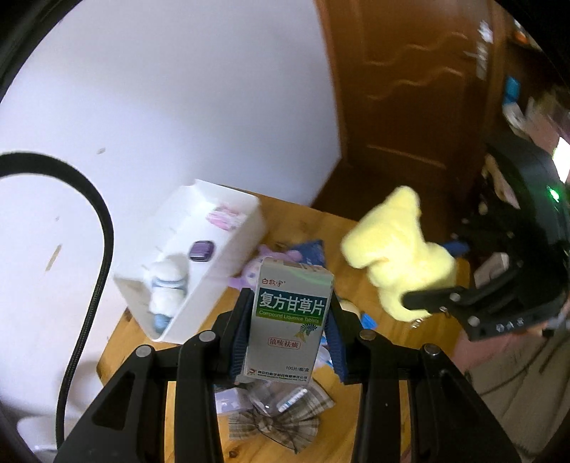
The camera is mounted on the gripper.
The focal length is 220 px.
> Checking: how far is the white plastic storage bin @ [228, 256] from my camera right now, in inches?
13.8 in, roughly.
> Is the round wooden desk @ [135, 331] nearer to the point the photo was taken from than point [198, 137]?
Yes
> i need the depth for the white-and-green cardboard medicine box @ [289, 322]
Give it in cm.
It's about 9.7 cm away.
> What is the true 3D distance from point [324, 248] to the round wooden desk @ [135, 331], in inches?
My estimate is 16.3 in.
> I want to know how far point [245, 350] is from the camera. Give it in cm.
9.3 cm.
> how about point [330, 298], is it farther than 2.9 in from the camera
Yes
